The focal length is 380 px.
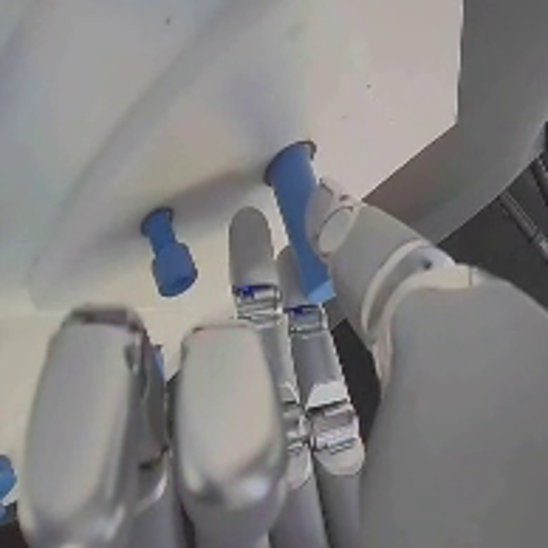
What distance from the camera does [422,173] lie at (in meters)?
0.26

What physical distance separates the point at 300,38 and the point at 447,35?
0.233 feet

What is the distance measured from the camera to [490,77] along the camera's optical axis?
0.18 m

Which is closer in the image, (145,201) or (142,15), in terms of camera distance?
(142,15)

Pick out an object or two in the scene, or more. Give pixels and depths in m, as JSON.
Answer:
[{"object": "blue peg", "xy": [292, 185], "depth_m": 0.131}]

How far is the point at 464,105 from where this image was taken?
0.650 ft

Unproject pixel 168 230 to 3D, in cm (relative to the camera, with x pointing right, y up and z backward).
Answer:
(-3.3, 1.1, -12.1)

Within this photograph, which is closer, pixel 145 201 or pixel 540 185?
pixel 145 201

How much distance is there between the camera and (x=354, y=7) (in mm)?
102

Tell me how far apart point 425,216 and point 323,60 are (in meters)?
0.29

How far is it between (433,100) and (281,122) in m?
0.09

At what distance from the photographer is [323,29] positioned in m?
0.10

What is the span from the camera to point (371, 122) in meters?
0.16

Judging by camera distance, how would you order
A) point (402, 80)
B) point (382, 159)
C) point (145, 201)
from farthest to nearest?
point (382, 159) > point (402, 80) > point (145, 201)

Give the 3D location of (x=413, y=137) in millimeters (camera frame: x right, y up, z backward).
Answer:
(73, 62, -197)

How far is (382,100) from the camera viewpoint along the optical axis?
0.492 ft

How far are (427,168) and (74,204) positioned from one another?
228mm

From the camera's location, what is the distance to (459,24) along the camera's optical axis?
5.08 inches
